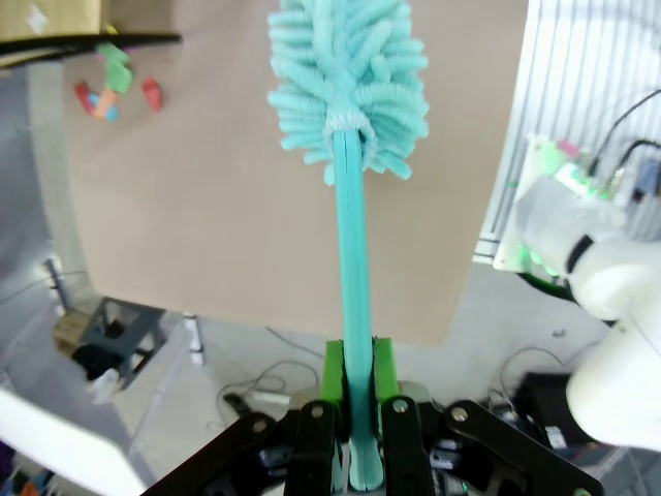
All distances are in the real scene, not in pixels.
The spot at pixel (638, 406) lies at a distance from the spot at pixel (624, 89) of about 51 centimeters.
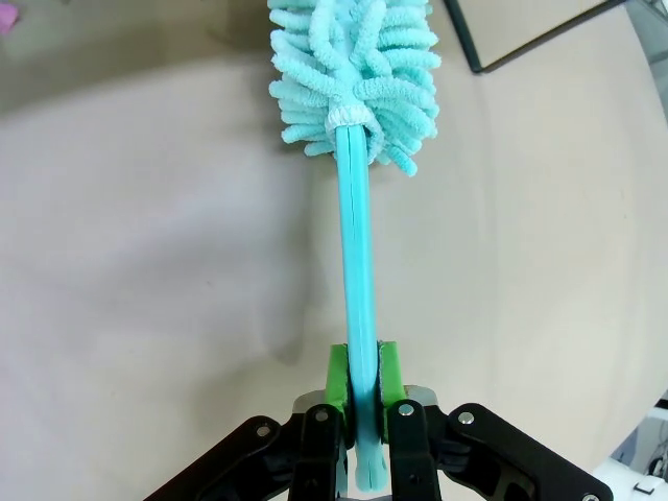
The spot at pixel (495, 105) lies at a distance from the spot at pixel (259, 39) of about 17 centimeters.
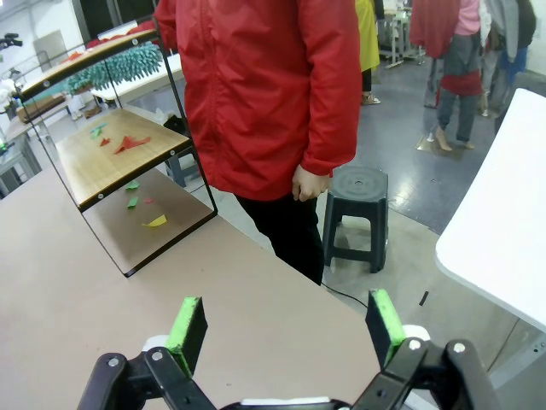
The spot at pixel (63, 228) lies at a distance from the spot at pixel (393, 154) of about 219 centimeters.
